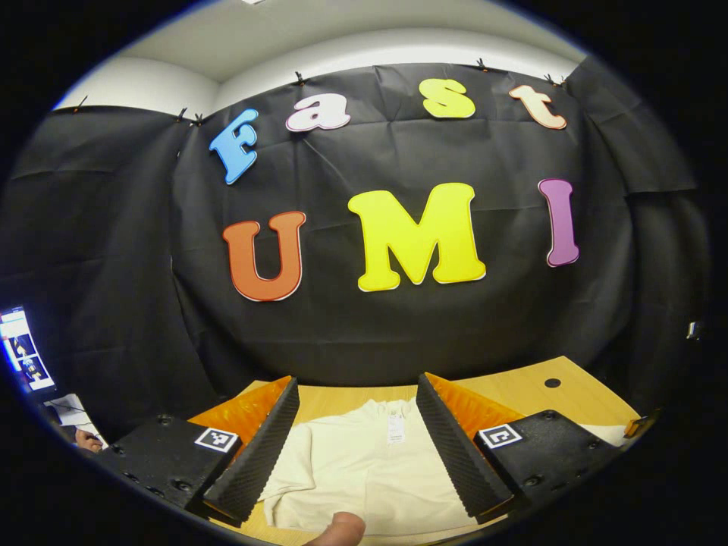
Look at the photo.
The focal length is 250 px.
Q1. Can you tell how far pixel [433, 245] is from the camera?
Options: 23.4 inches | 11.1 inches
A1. 23.4 inches

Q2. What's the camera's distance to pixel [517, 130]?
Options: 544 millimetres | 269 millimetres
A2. 544 millimetres

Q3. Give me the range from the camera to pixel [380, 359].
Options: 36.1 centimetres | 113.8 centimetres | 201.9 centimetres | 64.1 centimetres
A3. 64.1 centimetres

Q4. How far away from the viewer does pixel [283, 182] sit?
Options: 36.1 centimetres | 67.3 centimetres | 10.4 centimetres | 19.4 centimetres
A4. 67.3 centimetres

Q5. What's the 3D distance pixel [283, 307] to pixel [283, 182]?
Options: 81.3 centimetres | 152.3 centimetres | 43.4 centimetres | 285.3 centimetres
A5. 43.4 centimetres

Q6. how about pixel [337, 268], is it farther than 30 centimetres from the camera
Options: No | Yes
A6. Yes

